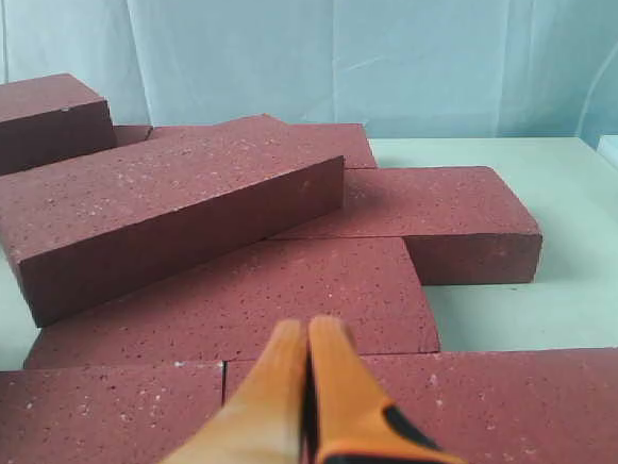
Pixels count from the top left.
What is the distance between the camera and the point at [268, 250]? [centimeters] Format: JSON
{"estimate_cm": 38.4}
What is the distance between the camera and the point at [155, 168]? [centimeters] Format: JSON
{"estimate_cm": 39.1}
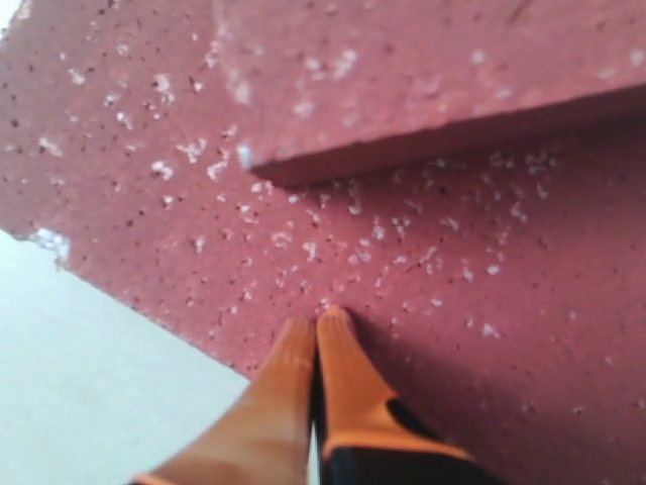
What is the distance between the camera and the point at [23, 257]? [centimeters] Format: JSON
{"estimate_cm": 15.7}
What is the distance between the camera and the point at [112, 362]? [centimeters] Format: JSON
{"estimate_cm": 16.0}
